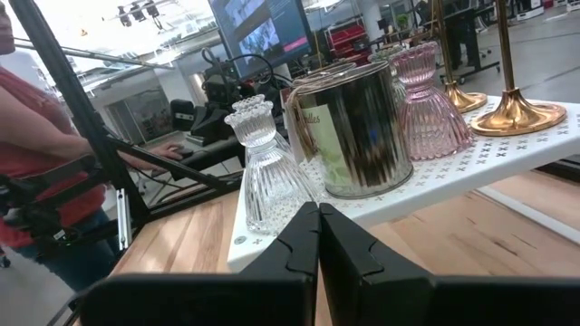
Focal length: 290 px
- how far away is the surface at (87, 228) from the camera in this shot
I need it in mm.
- 808 mm.
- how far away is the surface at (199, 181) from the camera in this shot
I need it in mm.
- 758 mm.
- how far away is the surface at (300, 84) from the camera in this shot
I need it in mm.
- 236 mm.
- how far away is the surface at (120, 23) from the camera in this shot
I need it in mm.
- 4042 mm.
